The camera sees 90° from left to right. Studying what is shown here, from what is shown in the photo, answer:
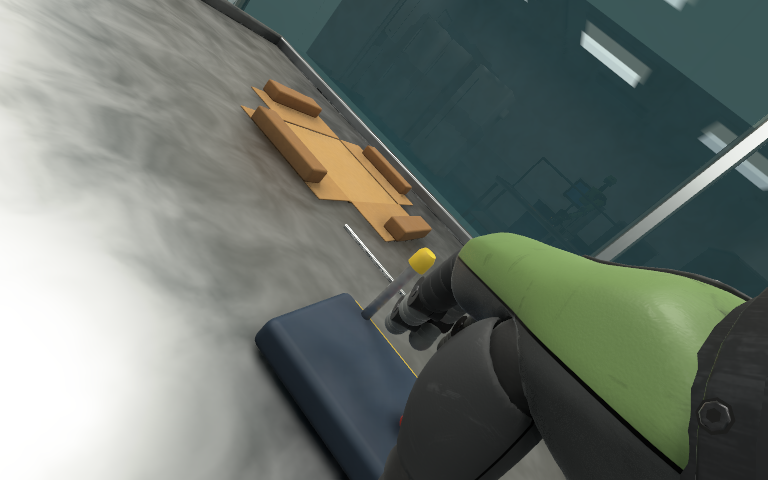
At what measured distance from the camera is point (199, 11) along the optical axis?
0.659 meters

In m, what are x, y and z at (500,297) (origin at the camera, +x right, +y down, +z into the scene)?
(0.029, 0.014, 0.095)

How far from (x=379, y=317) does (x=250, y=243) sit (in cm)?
12.7

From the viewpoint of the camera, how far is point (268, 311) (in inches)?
9.77

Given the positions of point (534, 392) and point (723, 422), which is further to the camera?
point (534, 392)

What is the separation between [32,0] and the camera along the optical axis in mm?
321

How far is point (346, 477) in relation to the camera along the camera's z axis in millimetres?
200

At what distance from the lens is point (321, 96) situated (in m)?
0.851

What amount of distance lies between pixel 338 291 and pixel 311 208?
0.383 ft

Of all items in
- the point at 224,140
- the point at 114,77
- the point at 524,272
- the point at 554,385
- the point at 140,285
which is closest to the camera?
the point at 554,385

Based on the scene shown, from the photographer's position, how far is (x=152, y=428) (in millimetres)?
154

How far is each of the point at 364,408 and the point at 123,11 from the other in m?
0.504

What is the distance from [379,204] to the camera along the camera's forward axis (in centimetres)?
55.8

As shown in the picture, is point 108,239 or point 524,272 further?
point 108,239

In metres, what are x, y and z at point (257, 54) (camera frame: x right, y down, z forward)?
(-0.238, -0.349, 0.723)

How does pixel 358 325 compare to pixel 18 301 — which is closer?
pixel 18 301

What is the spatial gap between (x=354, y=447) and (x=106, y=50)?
392 mm

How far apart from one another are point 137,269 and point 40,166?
7.8cm

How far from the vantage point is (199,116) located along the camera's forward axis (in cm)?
37.8

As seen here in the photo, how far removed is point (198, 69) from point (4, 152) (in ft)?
1.026

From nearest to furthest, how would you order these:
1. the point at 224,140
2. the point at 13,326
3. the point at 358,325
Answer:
the point at 13,326 < the point at 358,325 < the point at 224,140

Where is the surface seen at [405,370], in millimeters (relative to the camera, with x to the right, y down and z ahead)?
(15, 91, 266)

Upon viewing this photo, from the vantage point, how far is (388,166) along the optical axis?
0.687 meters
